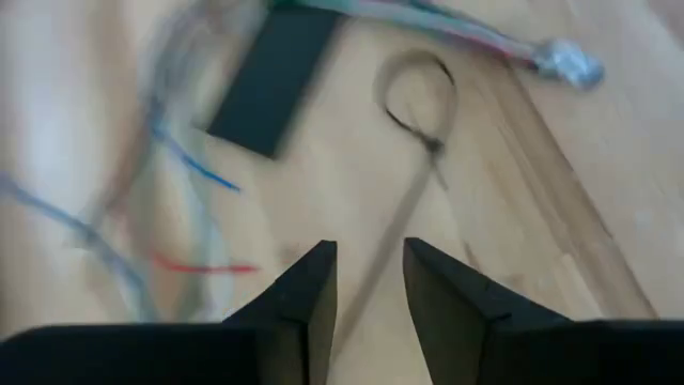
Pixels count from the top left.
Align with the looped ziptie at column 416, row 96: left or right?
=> right
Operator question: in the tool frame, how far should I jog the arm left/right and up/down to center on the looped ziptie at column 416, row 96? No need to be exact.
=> right: 3 centimetres, then up: 4 centimetres
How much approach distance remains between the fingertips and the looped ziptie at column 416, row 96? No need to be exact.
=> about 9 centimetres
